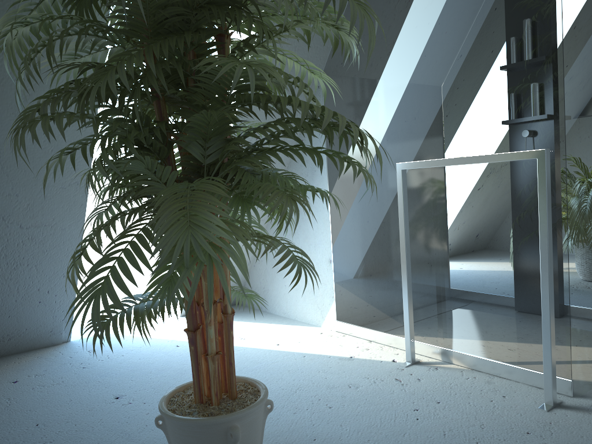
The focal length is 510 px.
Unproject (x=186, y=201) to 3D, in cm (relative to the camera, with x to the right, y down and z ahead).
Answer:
(-26, -5, 120)

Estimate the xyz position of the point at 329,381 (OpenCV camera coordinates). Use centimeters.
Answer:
(13, 64, 207)

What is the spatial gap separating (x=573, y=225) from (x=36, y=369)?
2.80 metres

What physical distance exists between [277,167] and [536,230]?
4.90 feet

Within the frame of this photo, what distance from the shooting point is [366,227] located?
250cm

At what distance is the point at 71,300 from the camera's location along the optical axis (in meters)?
2.70

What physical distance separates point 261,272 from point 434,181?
1.47 m

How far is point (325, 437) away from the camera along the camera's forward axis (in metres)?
1.61

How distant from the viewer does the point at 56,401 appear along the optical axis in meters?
2.04

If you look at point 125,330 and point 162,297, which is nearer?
point 162,297

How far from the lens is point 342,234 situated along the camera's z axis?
2.64 meters

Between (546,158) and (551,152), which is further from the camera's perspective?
(551,152)

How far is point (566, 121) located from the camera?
2.68m

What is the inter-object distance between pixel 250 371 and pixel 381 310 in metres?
0.69

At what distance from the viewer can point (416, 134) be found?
7.26 feet

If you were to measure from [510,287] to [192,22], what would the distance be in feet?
4.81

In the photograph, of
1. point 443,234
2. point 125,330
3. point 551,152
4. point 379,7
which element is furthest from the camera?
point 125,330

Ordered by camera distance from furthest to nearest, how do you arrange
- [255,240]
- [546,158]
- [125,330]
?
[125,330] > [546,158] > [255,240]

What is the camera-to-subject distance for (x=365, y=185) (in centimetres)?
248

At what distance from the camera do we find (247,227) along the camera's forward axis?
998 millimetres

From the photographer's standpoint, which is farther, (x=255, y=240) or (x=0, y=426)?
(x=0, y=426)

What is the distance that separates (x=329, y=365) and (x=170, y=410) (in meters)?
1.08

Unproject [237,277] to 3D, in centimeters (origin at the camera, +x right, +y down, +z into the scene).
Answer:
(-10, 9, 86)
